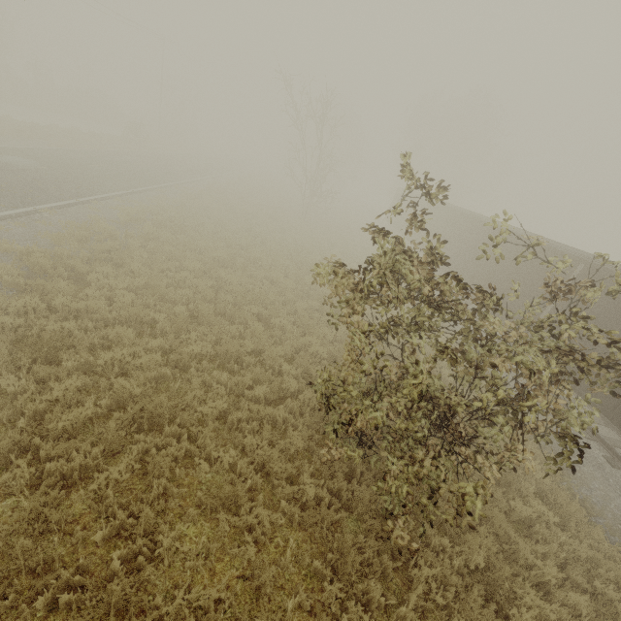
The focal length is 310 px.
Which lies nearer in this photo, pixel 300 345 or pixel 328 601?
pixel 328 601

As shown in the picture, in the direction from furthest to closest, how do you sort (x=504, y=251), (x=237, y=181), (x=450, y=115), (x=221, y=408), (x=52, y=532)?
(x=450, y=115)
(x=237, y=181)
(x=504, y=251)
(x=221, y=408)
(x=52, y=532)

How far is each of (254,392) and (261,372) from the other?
2.19 feet

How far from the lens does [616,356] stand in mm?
4438

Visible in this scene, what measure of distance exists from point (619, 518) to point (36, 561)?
11585 millimetres

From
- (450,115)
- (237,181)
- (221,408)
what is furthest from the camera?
(450,115)

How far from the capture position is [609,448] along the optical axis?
9.51 meters

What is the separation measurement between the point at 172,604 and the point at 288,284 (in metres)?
10.7

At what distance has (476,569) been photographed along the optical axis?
225 inches

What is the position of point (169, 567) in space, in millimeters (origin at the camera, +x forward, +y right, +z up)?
(4371, -1987, -3613)

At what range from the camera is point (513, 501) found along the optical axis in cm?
708

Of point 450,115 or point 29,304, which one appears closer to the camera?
point 29,304

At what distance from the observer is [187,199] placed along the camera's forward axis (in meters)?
20.9

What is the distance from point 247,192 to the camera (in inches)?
1209

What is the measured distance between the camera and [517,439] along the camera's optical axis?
15.3ft

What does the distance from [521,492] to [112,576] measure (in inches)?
341

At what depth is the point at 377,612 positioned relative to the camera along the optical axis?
4703 millimetres

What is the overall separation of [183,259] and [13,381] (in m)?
7.68

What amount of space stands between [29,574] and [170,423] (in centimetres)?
272

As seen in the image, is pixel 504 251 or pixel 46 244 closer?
pixel 46 244

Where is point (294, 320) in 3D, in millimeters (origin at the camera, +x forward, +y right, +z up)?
(11539, -595, -379)

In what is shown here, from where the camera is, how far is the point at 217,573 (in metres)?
4.48
